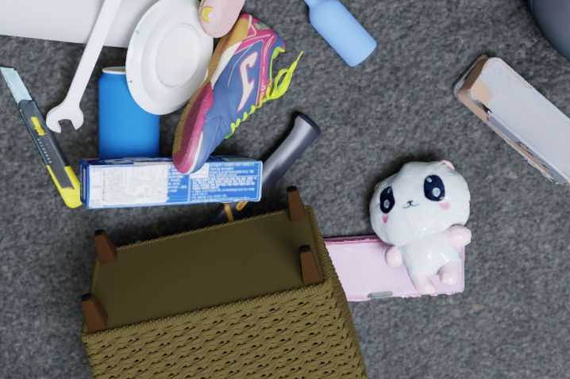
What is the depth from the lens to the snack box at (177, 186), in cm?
91.3
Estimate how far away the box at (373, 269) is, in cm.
102.9
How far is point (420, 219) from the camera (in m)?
0.915
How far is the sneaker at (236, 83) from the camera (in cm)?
90.7
